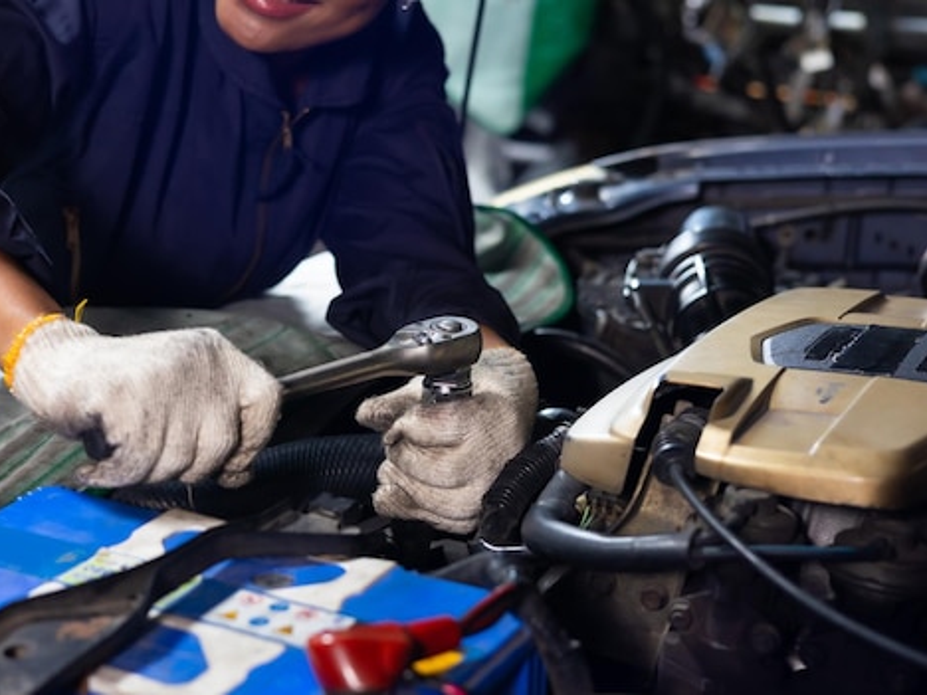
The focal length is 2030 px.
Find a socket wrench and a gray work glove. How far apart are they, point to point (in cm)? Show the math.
Socket wrench: pixel (393, 357), depth: about 127.3 cm
Gray work glove: pixel (149, 400), depth: about 121.6 cm
Gap in the image plane: about 14.8 cm
Depth gap = 127.3 - 121.6 = 5.7 cm
Distance = sqrt(gap in the image plane^2 + depth gap^2) = sqrt(14.8^2 + 5.7^2) = 15.9 cm
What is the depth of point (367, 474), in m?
1.383
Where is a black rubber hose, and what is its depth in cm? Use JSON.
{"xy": [276, 478], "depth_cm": 134.2}
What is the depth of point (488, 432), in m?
1.373
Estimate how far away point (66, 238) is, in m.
1.612
